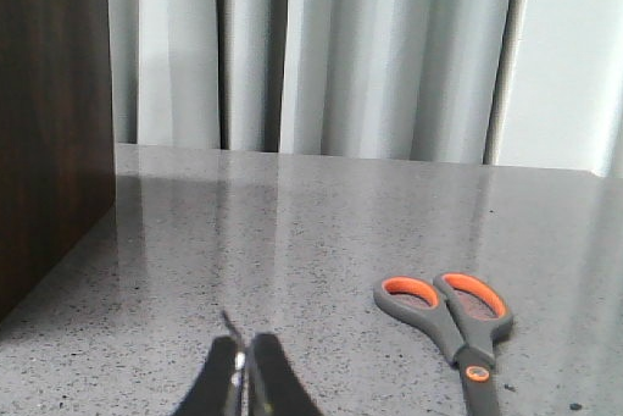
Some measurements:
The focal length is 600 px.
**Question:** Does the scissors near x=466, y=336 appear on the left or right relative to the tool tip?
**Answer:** right

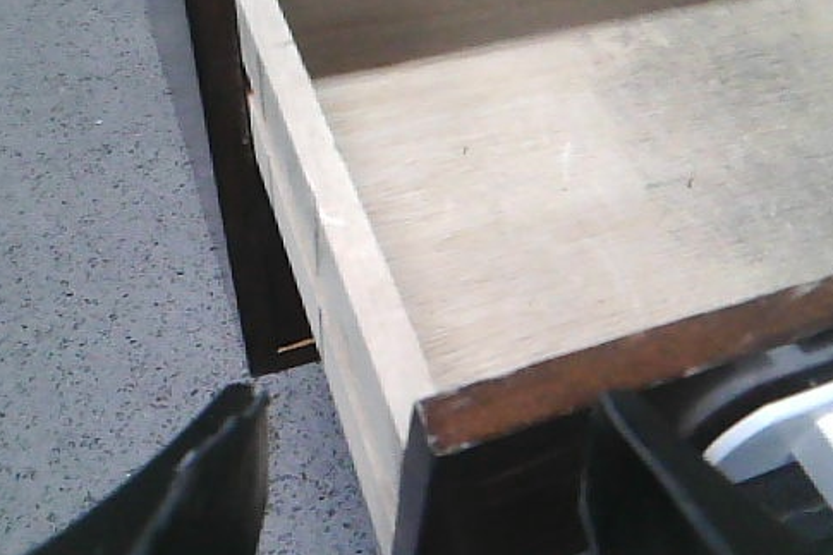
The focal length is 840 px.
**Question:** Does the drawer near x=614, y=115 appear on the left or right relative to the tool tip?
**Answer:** right

